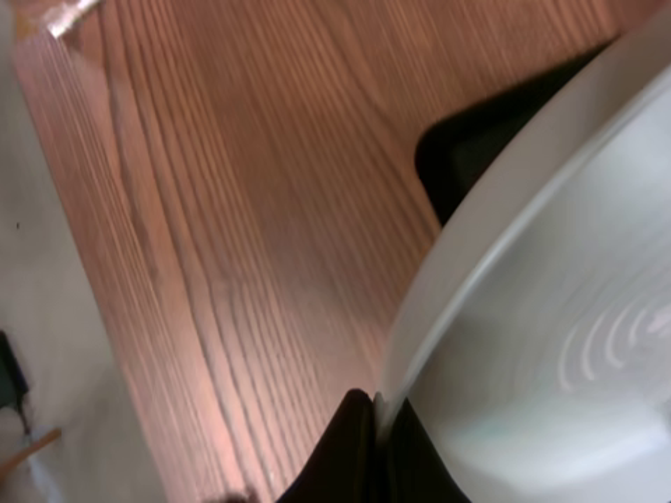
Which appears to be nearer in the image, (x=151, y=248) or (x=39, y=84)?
(x=151, y=248)

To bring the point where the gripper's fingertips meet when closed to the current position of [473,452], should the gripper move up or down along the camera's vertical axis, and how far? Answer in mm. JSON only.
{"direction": "down", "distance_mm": 27}

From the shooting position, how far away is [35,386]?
4.628 feet

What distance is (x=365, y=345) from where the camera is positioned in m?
0.322

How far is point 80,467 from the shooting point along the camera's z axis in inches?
53.54

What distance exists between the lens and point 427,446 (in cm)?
6.8

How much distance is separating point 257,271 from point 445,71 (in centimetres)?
19.8

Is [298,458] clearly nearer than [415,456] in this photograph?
No

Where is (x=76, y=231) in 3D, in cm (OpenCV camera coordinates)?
(-20.5, -1.6, 37.9)

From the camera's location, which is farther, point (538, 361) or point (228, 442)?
point (228, 442)

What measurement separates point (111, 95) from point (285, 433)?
0.974ft

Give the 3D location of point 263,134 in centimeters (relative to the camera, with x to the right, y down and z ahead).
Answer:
(-5.3, -8.7, 34.6)

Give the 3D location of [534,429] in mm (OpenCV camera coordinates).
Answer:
(61, 55, 133)

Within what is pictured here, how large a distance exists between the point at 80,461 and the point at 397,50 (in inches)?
58.83

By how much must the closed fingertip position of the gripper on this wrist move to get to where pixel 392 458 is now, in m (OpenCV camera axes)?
(0.001, -0.003, -0.028)

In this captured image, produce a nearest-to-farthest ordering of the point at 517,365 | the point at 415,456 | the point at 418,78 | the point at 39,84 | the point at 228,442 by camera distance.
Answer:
the point at 415,456
the point at 517,365
the point at 418,78
the point at 228,442
the point at 39,84

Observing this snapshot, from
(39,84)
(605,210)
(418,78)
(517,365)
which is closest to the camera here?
(605,210)

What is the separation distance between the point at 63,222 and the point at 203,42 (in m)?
1.255

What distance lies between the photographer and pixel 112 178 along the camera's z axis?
373mm

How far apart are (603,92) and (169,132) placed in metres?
0.354

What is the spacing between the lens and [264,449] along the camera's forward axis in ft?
1.101

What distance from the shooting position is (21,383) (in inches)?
56.61

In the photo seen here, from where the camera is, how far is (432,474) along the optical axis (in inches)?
2.36

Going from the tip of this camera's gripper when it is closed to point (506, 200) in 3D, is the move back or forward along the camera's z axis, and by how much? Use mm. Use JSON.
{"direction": "back", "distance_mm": 31}

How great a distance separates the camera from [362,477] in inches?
2.48

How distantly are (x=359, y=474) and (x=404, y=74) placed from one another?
309 millimetres

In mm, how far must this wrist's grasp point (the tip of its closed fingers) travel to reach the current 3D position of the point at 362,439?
24
